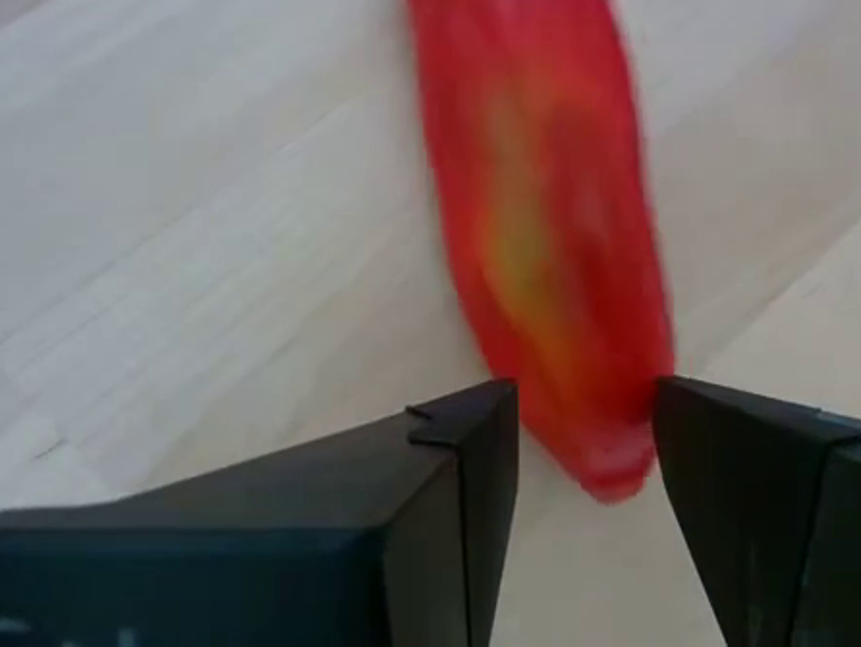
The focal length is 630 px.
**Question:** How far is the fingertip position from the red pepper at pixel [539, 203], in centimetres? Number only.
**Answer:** 4

